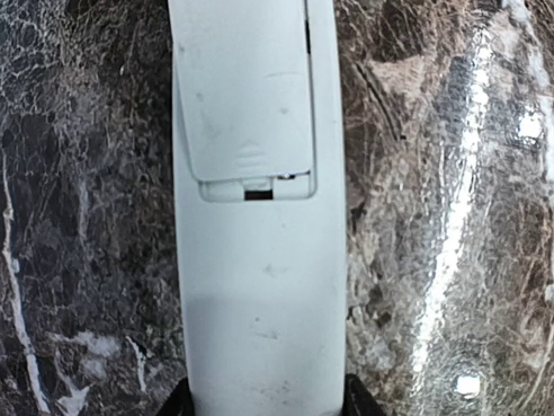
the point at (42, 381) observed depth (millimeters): 109
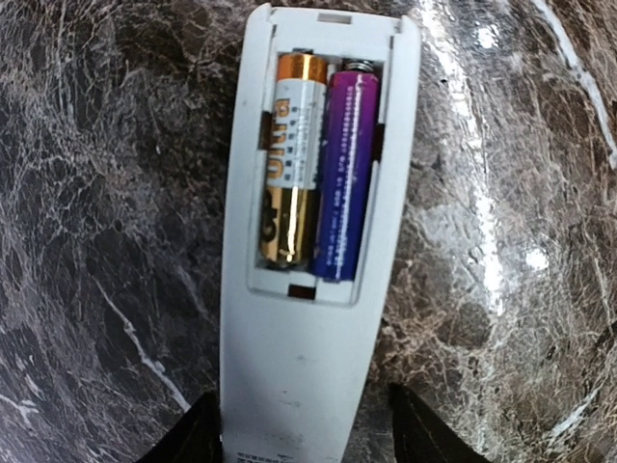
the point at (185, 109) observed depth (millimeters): 83
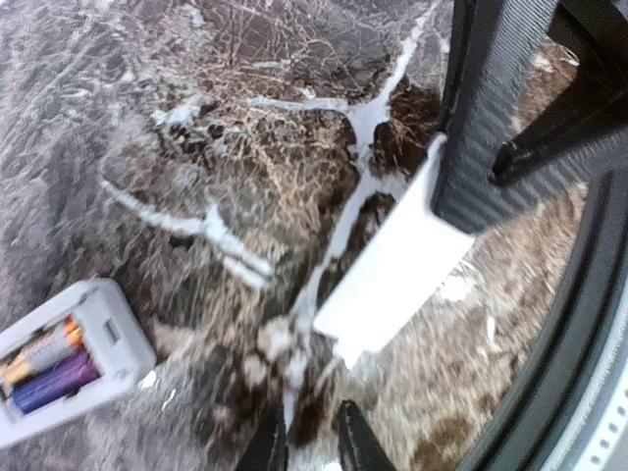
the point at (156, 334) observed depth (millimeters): 103
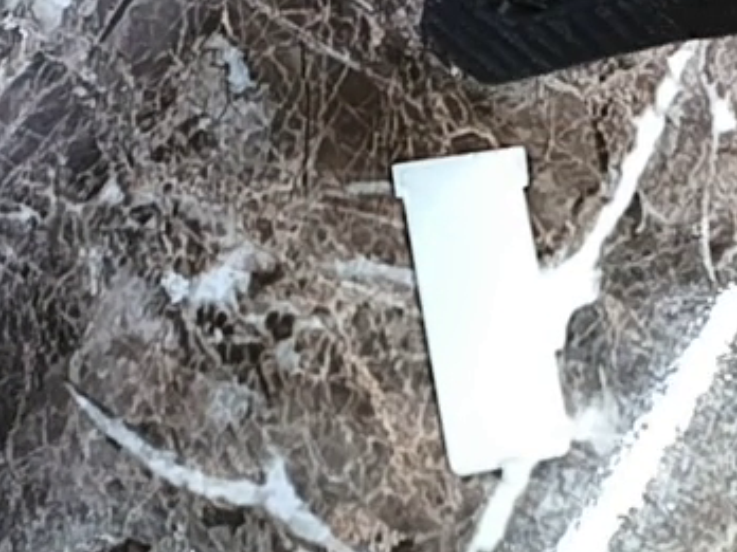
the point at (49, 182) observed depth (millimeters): 147
